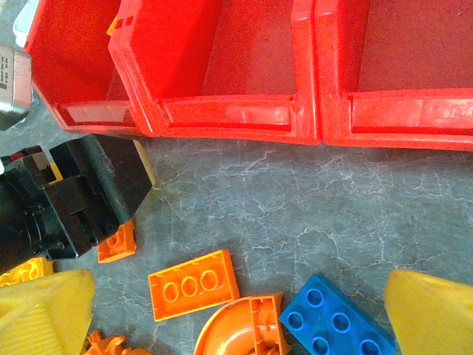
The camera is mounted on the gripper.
[request] Suppose an object were set at the exact midpoint of the blue lego seen at x=336, y=325 and the orange lego seen at x=194, y=283. Would it show up right of the blue lego seen at x=336, y=325 in the image?
a: yes
b: no
[reply] b: no
[request] If the orange lego seen at x=194, y=283 slid into the blue lego seen at x=336, y=325, which way would the blue lego seen at x=336, y=325 get knocked from the camera's view, right or left?
a: right
b: left
[reply] a: right
